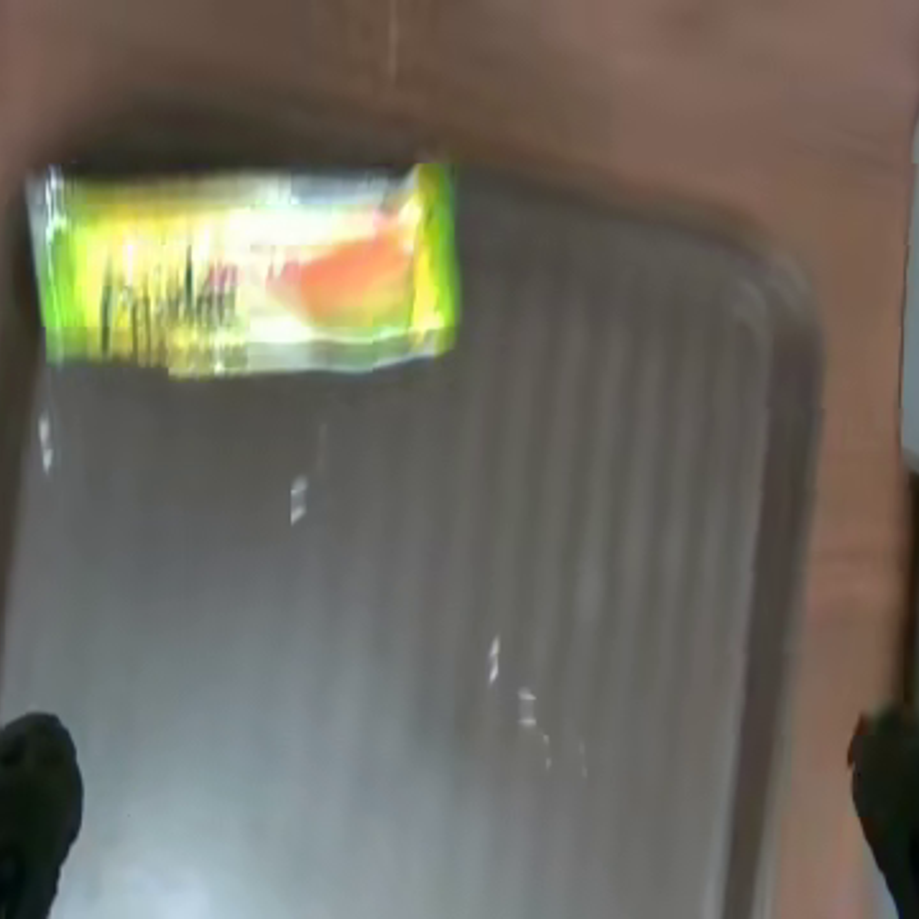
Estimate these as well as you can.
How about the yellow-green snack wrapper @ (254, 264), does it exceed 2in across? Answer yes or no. yes
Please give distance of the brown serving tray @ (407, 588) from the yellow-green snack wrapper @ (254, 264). roughly 4.9in
